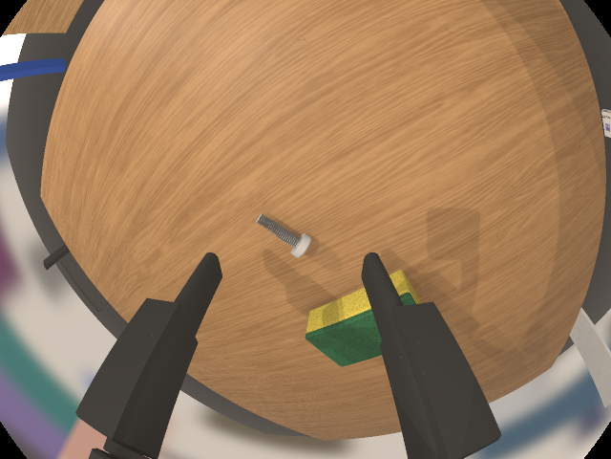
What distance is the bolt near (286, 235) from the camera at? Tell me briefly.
Looks like 6.6 in.
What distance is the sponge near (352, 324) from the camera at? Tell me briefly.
Looks like 6.7 in.
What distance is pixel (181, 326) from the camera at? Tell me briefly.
Looks like 3.3 in.
